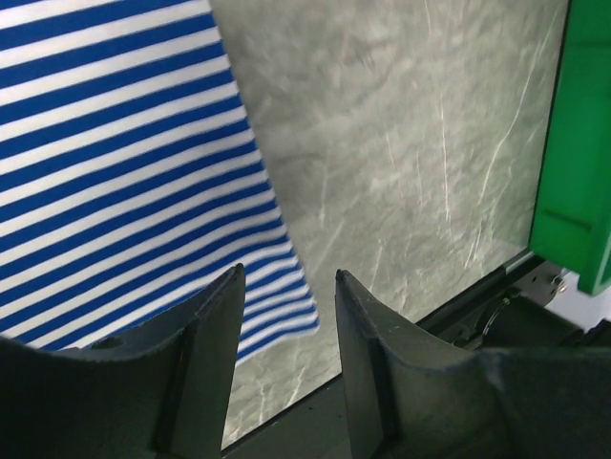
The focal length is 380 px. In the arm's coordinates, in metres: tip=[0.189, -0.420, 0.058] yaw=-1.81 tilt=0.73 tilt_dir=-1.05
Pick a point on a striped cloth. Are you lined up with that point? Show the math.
Striped cloth: pixel (136, 191)
Going straight down, the gripper lands at: (243, 238)
Gap right in the picture ≈ -0.045 m
Gap up in the picture ≈ 0.030 m
Picture right, in the arm's axes = (cos(yaw), sin(yaw)) = (cos(-1.81), sin(-1.81)) = (-0.237, -0.972)
Picture up, in the arm's axes = (-sin(yaw), cos(yaw)) = (0.972, -0.237)
Move = gap right * picture right + gap up * picture up = -0.045 * (-0.237, -0.972) + 0.030 * (0.972, -0.237) = (0.040, 0.037) m
Goal = tip + move = (0.189, -0.420) + (0.040, 0.037) = (0.229, -0.383) m
Length of the move = sqrt(0.040^2 + 0.037^2) = 0.054 m
Lined up (within 0.02 m)? 0.054 >= 0.02, so no
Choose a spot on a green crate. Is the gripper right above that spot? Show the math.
Green crate: pixel (571, 224)
Going straight down, the gripper lands at: (243, 238)
Gap right in the picture ≈ 0.260 m
Gap up in the picture ≈ -0.031 m, ignoring height (the point only appears above the landing spot because of the viewpoint)
Picture right, in the arm's axes = (cos(yaw), sin(yaw)) = (cos(-1.81), sin(-1.81)) = (-0.237, -0.972)
Picture up, in the arm's axes = (-sin(yaw), cos(yaw)) = (0.972, -0.237)
Move = gap right * picture right + gap up * picture up = 0.260 * (-0.237, -0.972) + (-0.031) * (0.972, -0.237) = (-0.092, -0.245) m
Goal = tip + move = (0.189, -0.420) + (-0.092, -0.245) = (0.097, -0.665) m
Length of the move = sqrt((-0.092)^2 + (-0.245)^2) = 0.262 m
Lined up (within 0.02 m)? 0.262 >= 0.02, so no
